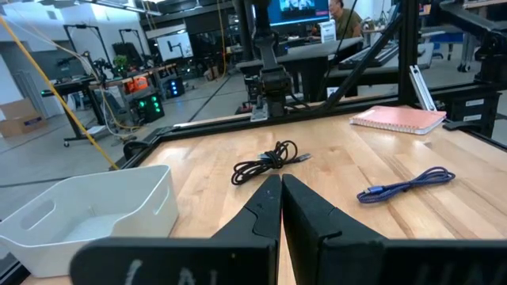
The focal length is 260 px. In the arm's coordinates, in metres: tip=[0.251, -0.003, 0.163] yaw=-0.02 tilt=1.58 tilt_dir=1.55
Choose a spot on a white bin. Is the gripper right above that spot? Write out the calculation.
White bin: at (113, 203)
Going straight down, the gripper lands: below the picture
Offset right in the picture ≈ -0.283 m
Offset up in the picture ≈ 0.276 m
Picture right, in the arm's axes = (cos(yaw), sin(yaw)) = (cos(-0.02), sin(-0.02)) = (1.000, -0.020)
Picture up, in the arm's axes = (-sin(yaw), cos(yaw)) = (0.020, 1.000)
Move = offset right × picture right + offset up × picture up = -0.283 × (1.000, -0.020) + 0.276 × (0.020, 1.000) = (-0.277, 0.282) m
Goal = tip + move = (0.251, -0.003) + (-0.277, 0.282) = (-0.026, 0.279) m
Length of the move = √((-0.277)² + 0.282²) = 0.395 m
Lined up (within 0.02 m)? 0.395 ≥ 0.02, so no
